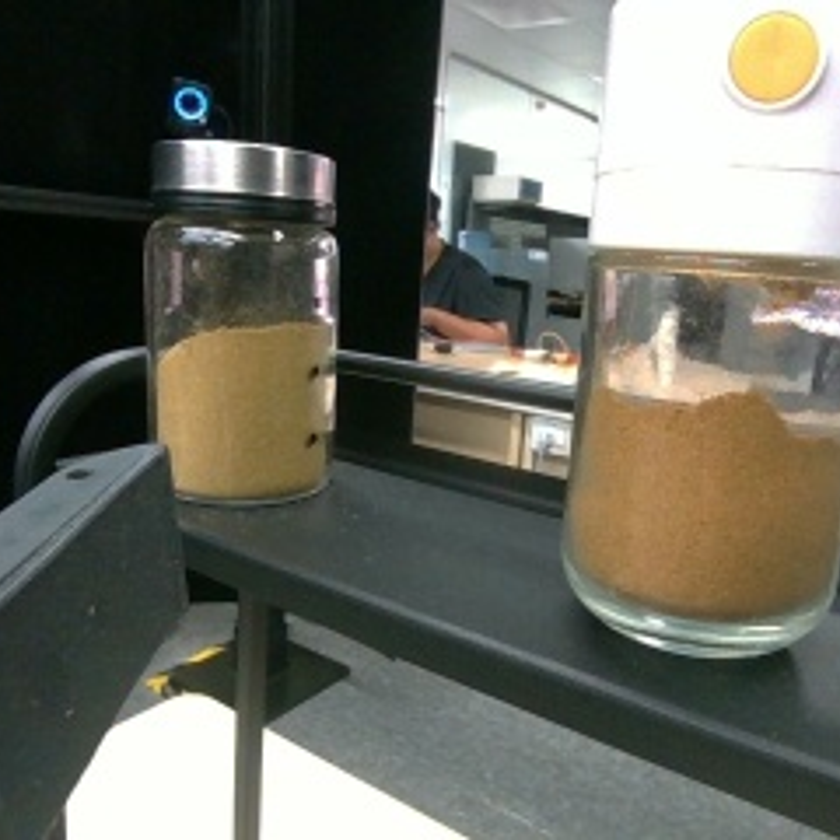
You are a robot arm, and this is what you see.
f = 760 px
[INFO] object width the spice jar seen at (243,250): 5.4 cm
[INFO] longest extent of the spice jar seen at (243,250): 10.2 cm
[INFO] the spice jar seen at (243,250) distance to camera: 21.3 cm
